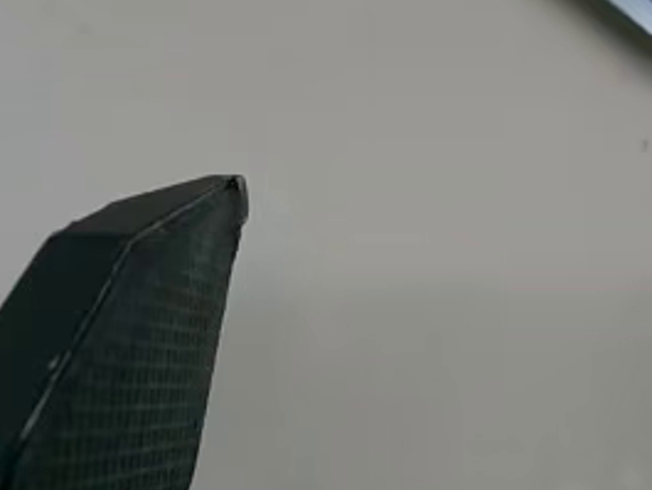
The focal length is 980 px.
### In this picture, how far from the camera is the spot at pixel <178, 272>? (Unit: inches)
The camera is 3.4 in from the spot at pixel <178, 272>.

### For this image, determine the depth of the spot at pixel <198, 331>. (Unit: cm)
Its depth is about 9.2 cm.

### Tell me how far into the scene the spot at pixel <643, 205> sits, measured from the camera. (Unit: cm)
That's 14.9 cm.

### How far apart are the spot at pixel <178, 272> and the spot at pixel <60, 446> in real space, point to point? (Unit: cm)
Roughly 2.3 cm.

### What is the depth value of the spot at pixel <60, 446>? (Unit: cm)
Around 6.7 cm.

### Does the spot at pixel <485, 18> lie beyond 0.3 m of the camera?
no

